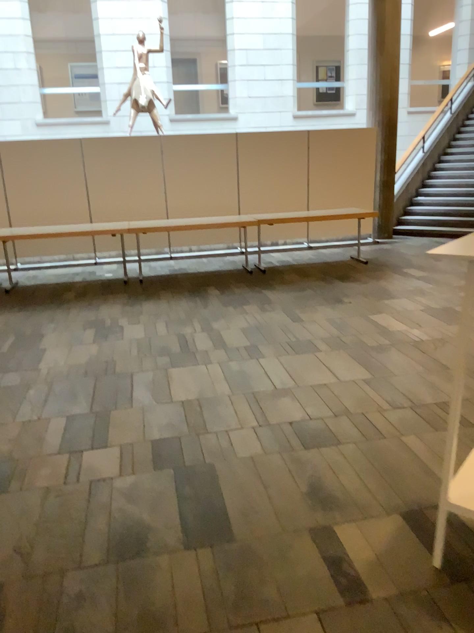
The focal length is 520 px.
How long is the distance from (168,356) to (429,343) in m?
2.13

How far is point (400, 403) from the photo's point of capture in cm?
327

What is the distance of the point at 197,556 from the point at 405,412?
1.62 metres

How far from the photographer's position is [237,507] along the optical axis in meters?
2.35

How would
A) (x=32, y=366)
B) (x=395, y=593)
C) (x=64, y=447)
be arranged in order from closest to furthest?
(x=395, y=593), (x=64, y=447), (x=32, y=366)

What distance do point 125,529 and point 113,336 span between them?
2.70 metres

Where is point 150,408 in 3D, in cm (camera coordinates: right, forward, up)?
(-56, 334, -59)

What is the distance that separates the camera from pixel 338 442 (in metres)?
2.84

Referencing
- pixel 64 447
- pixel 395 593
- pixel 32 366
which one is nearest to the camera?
pixel 395 593

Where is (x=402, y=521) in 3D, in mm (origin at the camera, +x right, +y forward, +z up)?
(693, 2209, -871)

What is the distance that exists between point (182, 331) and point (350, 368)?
5.53 ft

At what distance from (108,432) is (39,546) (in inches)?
36.9

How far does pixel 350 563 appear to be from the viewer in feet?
6.51

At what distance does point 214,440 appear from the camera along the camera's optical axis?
292 centimetres

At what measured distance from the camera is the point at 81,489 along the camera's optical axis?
8.28 ft

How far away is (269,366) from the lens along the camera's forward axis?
13.0 feet

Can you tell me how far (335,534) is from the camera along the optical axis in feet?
7.04

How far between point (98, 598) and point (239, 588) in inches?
19.9

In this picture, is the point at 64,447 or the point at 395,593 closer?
the point at 395,593

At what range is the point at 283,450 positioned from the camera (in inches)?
110

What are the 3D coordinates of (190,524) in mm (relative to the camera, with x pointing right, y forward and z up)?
(-205, 2248, -897)
